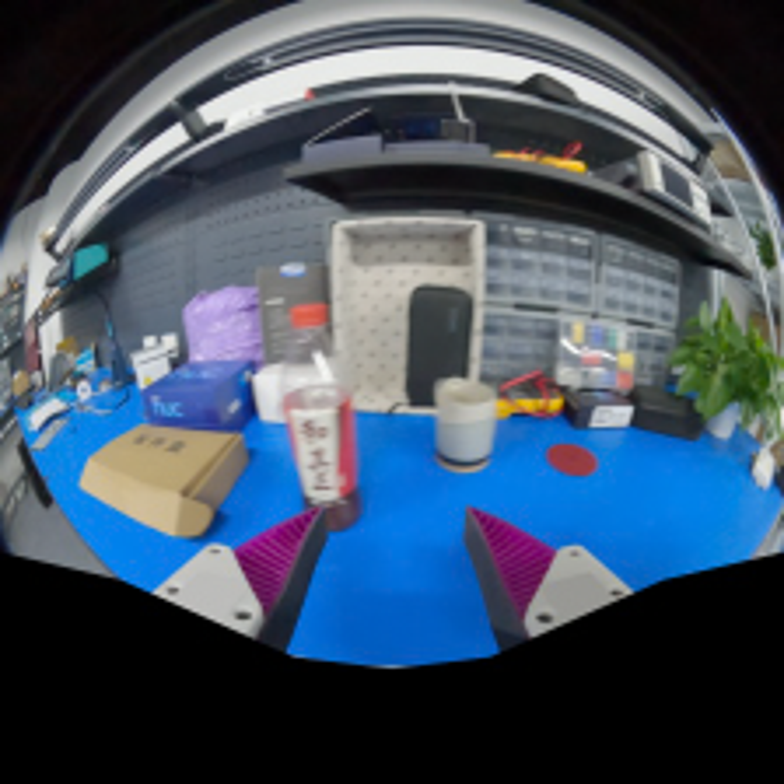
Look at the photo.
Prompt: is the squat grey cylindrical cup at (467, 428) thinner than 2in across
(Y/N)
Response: N

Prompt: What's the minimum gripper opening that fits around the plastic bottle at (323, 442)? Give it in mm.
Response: 65mm

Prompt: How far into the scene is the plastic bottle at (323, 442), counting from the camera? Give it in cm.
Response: 30.4cm

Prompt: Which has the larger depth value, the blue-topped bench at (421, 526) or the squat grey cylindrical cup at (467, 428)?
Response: the squat grey cylindrical cup

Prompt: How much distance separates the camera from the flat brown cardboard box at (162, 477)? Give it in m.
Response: 0.317m

